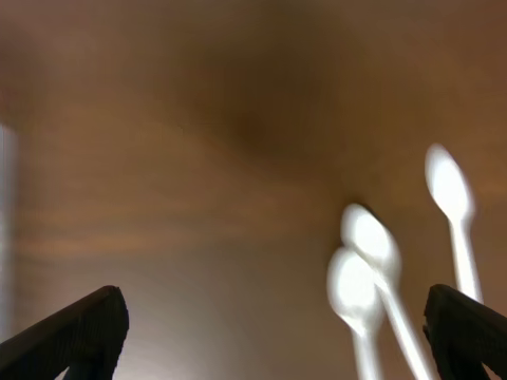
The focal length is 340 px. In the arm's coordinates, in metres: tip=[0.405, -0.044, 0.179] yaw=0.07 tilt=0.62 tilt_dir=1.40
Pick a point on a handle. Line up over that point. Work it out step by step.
Handle: pixel (464, 257)
Going straight down, the gripper lands at: (231, 271)
Error right in the picture ≈ 0.212 m
Error up in the picture ≈ 0.011 m
Picture right, in the arm's axes = (cos(yaw), sin(yaw)) = (cos(0.07), sin(0.07)) = (0.998, 0.070)
Picture up, in the arm's axes = (-sin(yaw), cos(yaw)) = (-0.070, 0.998)
Move = error right × picture right + error up × picture up = 0.212 × (0.998, 0.070) + 0.011 × (-0.070, 0.998) = (0.211, 0.026) m
New position = tip + move = (0.405, -0.044) + (0.211, 0.026) = (0.616, -0.018) m
Distance to move = √(0.211² + 0.026²) = 0.213 m
Lined up to begin with (within 0.02 m)? 0.213 ≥ 0.02, so no
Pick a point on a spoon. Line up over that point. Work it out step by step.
Spoon: pixel (447, 184)
Going straight down, the gripper lands at: (231, 271)
Error right in the picture ≈ 0.197 m
Error up in the picture ≈ 0.078 m
Picture right, in the arm's axes = (cos(yaw), sin(yaw)) = (cos(0.07), sin(0.07)) = (0.998, 0.070)
Picture up, in the arm's axes = (-sin(yaw), cos(yaw)) = (-0.070, 0.998)
Move = error right × picture right + error up × picture up = 0.197 × (0.998, 0.070) + 0.078 × (-0.070, 0.998) = (0.191, 0.092) m
New position = tip + move = (0.405, -0.044) + (0.191, 0.092) = (0.596, 0.048) m
Distance to move = √(0.191² + 0.092²) = 0.212 m
Lined up to begin with (within 0.02 m)? 0.212 ≥ 0.02, so no
